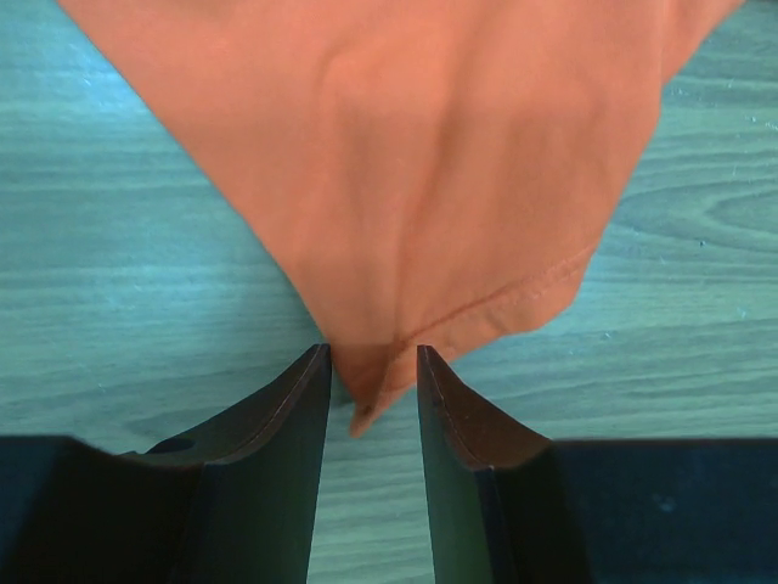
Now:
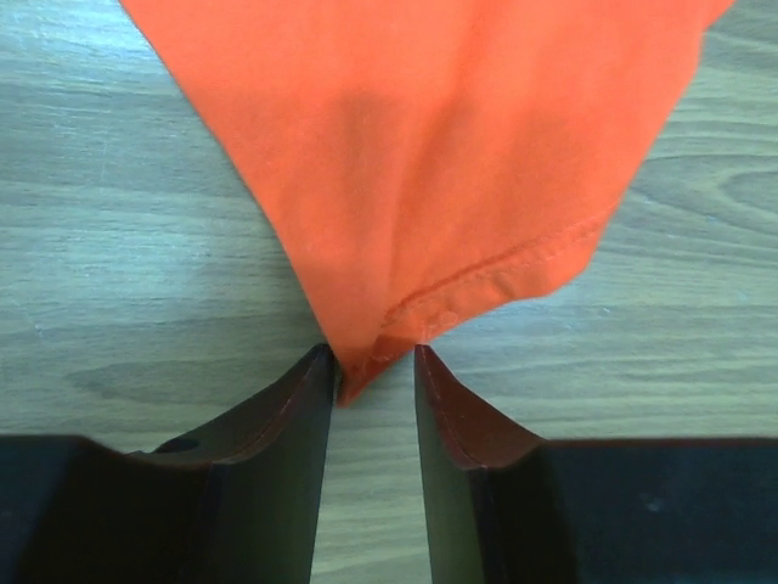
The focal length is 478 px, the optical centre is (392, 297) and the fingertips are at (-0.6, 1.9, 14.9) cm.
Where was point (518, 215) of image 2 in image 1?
[504, 260]
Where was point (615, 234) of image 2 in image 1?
[607, 265]
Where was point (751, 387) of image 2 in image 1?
[764, 397]
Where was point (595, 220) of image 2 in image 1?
[575, 261]
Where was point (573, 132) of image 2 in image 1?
[552, 176]
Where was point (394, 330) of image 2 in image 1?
[400, 364]
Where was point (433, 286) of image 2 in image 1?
[432, 324]
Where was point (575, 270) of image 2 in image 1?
[561, 307]
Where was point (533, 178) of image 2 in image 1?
[516, 223]
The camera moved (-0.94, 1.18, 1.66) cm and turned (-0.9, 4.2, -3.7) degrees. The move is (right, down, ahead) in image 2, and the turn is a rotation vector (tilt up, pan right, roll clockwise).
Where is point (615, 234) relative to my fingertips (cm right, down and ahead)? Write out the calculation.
Match in image 1: (607, 265)
Lens distortion: small
With the camera's turn undone = (607, 265) rotated by (0.9, -4.2, 3.7) degrees = (568, 271)
Shift in x = 568 - 615 = -47 px
Pixels from centre = 568 - 392 = 176 px
Depth = (focal length * move right - pixels from centre * move ahead) / shift = (478 * (-0.94) - 176 * 1.66) / (-47) = (-449.32 - 292.16) / (-47) = -741.48 / (-47) = 15.8 cm
Right of the camera = (x - centre x) * depth / focal length = (615 - 392) * 15.8 / 478 = 7.4 cm
Down from the camera = (y - centre y) * depth / focal length = (234 - 297) * 15.8 / 478 = -2.1 cm
Offset = (right, down, depth) - fingertips = (7.4, -2.1, 15.8) - (-0.6, 1.9, 14.9) = (8.0, -4.0, 0.9) cm
If I closed now, would that point be between the fingertips? no
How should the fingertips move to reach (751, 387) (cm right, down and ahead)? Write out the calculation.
Match in image 1: (764, 397)
Lens distortion: small
With the camera's turn undone = (764, 397) rotated by (0.9, -4.2, 3.7) degrees = (703, 406)
Shift in x = 703 - 751 = -48 px
Pixels from centre = 703 - 392 = 311 px
Depth = (focal length * move right - pixels from centre * move ahead) / shift = (478 * (-0.94) - 311 * 1.66) / (-48) = (-449.32 - 516.26) / (-48) = -965.58 / (-48) = 20.1 cm
Right of the camera ~ 15.4 cm
Down from the camera ~ 3.8 cm
Offset = (right, down, depth) - fingertips = (15.4, 3.8, 20.1) - (-0.6, 1.9, 14.9) = (16.0, 1.9, 5.2) cm
If I closed now, would that point be between the fingertips? no
